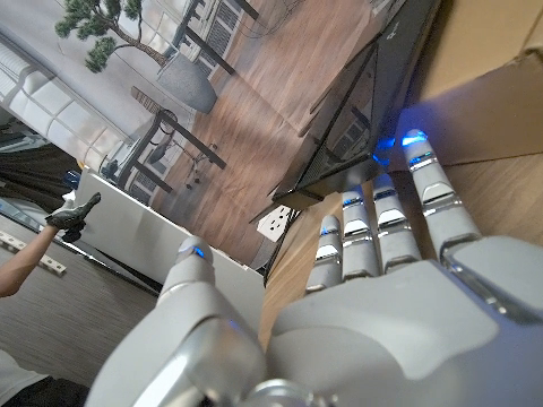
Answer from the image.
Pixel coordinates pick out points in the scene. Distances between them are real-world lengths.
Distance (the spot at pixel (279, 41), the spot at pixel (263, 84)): 7.3 cm
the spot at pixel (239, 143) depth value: 55.3 cm
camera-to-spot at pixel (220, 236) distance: 64.6 cm
